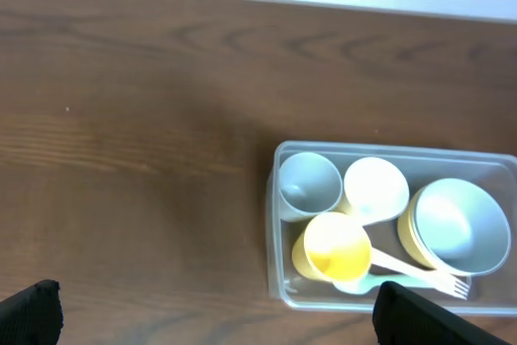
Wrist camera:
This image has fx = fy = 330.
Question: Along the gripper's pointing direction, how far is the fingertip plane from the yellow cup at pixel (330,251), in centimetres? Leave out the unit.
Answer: 24.4

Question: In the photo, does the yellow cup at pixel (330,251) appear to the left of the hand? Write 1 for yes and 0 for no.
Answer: 0

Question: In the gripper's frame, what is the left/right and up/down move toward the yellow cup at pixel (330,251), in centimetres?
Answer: right 14.0, down 17.4

